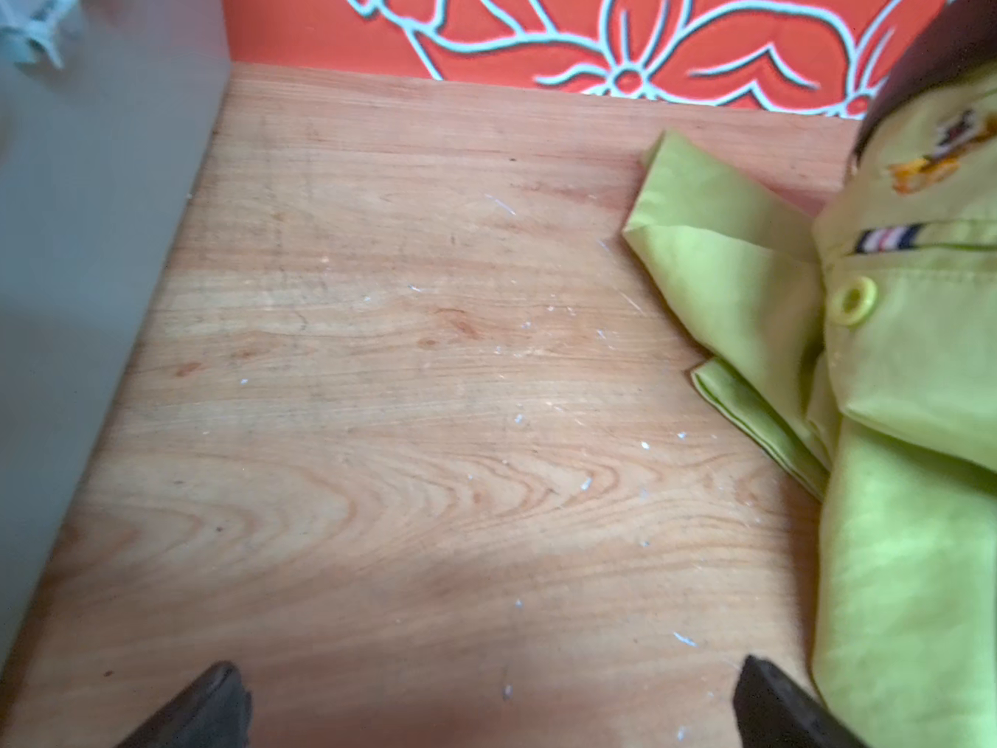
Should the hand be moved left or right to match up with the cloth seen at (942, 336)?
Right!

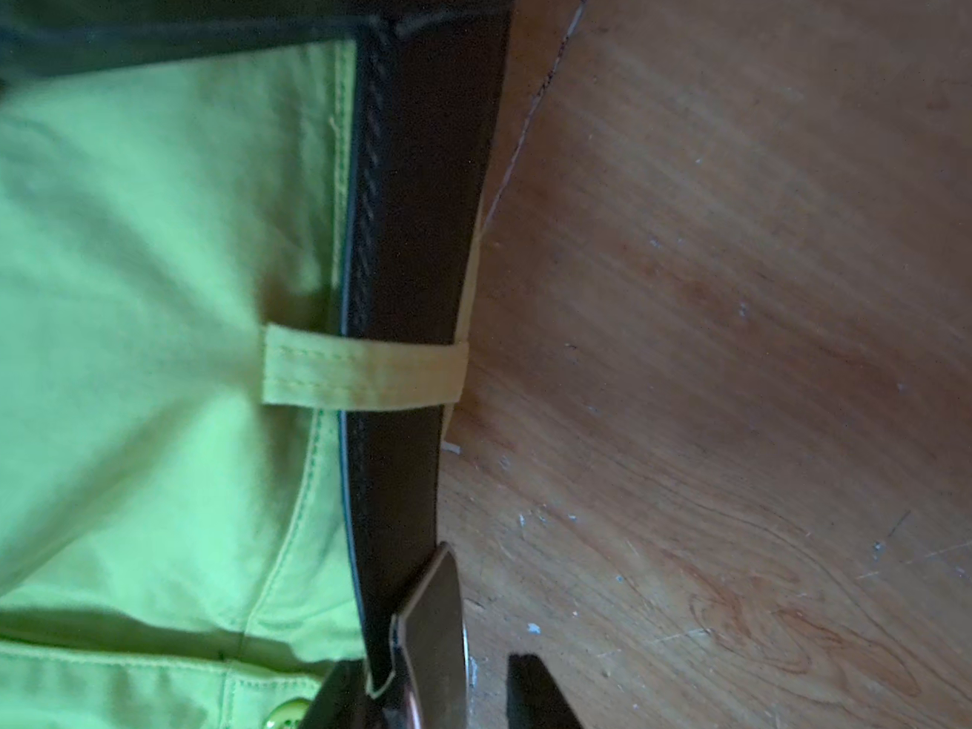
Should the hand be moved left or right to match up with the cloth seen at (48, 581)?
Left!

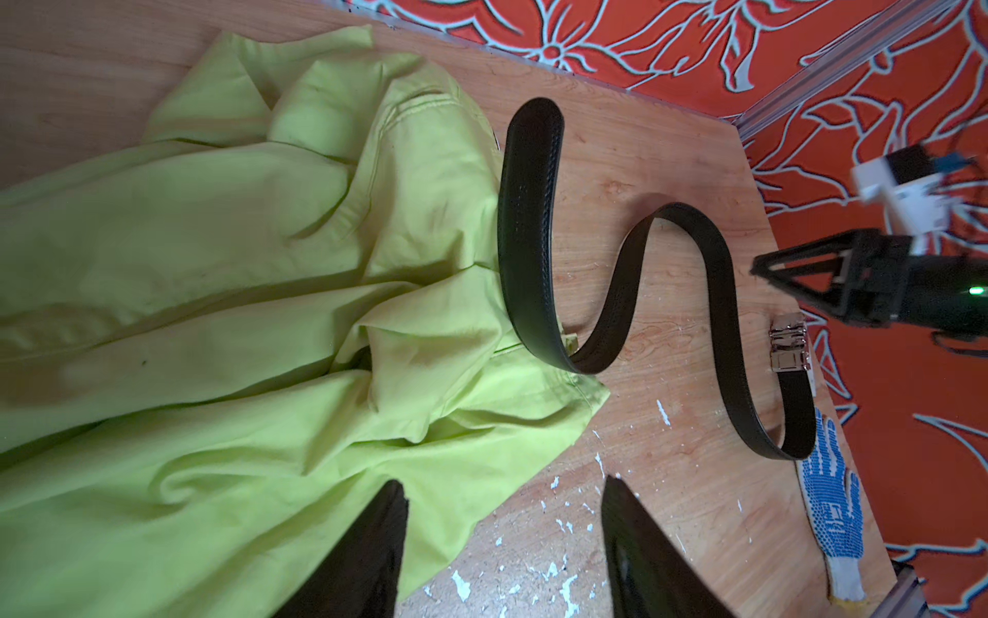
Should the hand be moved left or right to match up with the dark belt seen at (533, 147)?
Right!

